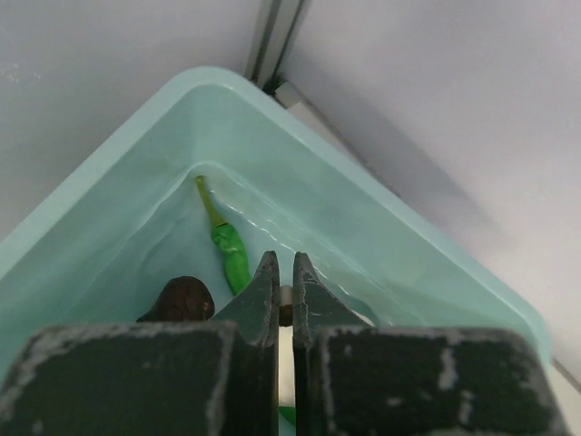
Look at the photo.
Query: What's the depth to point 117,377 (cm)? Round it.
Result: Roughly 3 centimeters.
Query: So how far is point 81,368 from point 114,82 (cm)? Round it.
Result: Roughly 25 centimeters.
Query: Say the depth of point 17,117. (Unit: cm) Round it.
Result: Roughly 19 centimeters.
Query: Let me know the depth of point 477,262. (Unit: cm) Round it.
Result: Roughly 22 centimeters.
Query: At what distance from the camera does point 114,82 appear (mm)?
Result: Roughly 231 millimeters.
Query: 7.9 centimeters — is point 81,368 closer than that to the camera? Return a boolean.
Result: True
